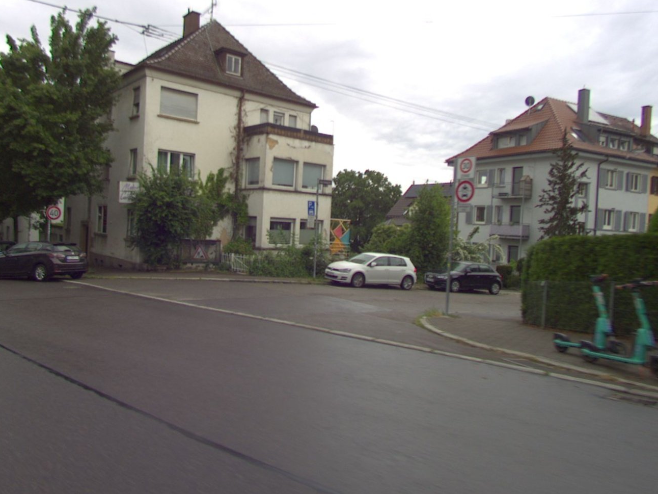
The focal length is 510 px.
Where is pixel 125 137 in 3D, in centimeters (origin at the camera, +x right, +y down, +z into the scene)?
(-1028, -532, 2441)

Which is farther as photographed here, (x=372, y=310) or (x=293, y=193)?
(x=293, y=193)

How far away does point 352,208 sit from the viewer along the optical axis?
73.9 m

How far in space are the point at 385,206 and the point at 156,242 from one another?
184 ft

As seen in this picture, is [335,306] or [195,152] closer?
[335,306]

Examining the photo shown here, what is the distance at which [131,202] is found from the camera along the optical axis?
21.6 metres

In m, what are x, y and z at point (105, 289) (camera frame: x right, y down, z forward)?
(-7.02, 1.30, 15.27)

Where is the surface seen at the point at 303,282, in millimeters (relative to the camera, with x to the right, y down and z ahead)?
(-1136, 1476, 22123)

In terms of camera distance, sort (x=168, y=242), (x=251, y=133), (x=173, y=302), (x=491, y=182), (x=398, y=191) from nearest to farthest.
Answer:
(x=173, y=302) < (x=168, y=242) < (x=251, y=133) < (x=491, y=182) < (x=398, y=191)

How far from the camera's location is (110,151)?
84.9 feet

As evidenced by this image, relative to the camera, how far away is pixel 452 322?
42.5ft

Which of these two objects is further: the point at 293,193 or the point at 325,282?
the point at 293,193

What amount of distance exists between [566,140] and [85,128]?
30.0 metres

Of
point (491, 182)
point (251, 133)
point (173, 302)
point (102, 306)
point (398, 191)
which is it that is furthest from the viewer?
point (398, 191)

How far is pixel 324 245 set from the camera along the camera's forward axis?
79.0 ft

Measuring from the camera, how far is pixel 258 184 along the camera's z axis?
27306 millimetres

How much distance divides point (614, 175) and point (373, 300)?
31.0m

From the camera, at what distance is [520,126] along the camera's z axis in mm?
42152

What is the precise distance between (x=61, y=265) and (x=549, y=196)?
31.8 meters

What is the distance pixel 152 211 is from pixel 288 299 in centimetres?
940

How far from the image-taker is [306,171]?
2737cm

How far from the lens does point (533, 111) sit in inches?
1731

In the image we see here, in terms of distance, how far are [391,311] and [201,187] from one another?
13278mm
